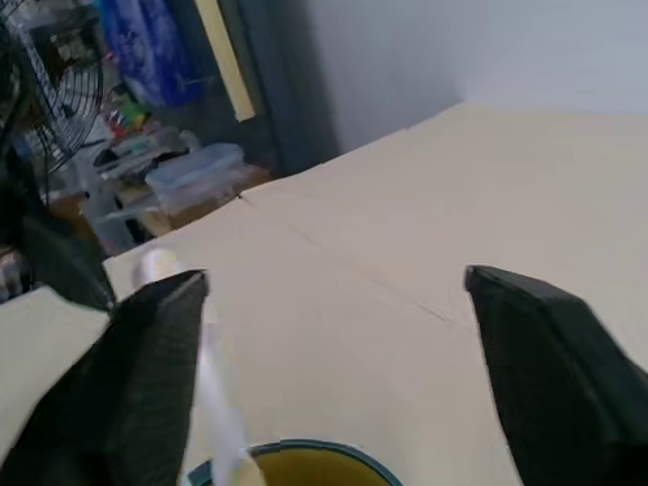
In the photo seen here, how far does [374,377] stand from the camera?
333mm

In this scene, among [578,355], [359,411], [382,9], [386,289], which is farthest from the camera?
[382,9]

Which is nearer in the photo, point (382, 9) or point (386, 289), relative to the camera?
point (386, 289)

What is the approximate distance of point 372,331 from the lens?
1.252ft

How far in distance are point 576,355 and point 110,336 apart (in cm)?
6.2

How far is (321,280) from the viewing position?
18.79 inches

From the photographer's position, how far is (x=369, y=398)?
0.315 m

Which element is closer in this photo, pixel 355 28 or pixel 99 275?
pixel 99 275

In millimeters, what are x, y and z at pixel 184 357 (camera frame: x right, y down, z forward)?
(-23, 19, 83)

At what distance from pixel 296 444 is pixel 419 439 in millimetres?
116

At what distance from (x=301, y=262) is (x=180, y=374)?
1.460 ft

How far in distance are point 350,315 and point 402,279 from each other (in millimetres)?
60

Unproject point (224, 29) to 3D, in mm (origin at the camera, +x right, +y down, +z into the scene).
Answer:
(-183, -394, 954)

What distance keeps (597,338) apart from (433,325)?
0.304 metres

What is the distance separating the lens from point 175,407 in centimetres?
7.7

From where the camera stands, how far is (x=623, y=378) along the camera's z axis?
6.3 centimetres

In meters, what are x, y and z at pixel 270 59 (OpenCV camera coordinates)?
(-0.101, -0.345, 0.974)

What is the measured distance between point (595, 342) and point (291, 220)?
571 mm

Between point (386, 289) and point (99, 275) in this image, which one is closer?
point (99, 275)

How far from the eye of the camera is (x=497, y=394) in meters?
0.090

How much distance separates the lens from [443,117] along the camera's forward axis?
2.743 ft

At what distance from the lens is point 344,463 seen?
0.173 meters

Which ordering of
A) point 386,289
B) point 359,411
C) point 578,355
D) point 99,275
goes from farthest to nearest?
point 386,289, point 359,411, point 99,275, point 578,355
